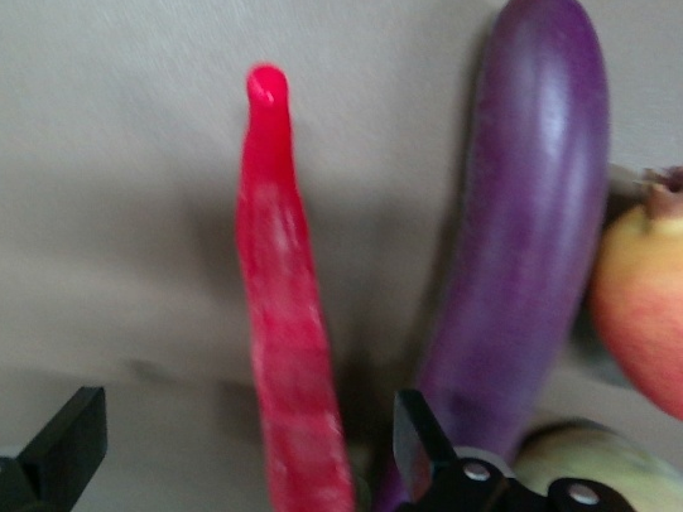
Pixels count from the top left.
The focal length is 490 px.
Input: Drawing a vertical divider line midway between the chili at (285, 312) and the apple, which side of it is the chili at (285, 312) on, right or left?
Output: Left
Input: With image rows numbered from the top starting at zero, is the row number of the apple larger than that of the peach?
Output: No
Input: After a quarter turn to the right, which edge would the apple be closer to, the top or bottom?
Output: Bottom
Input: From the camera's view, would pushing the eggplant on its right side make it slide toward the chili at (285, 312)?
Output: Yes
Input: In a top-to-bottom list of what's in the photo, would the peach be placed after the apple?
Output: Yes
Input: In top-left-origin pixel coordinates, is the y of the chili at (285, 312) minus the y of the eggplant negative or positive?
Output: Positive
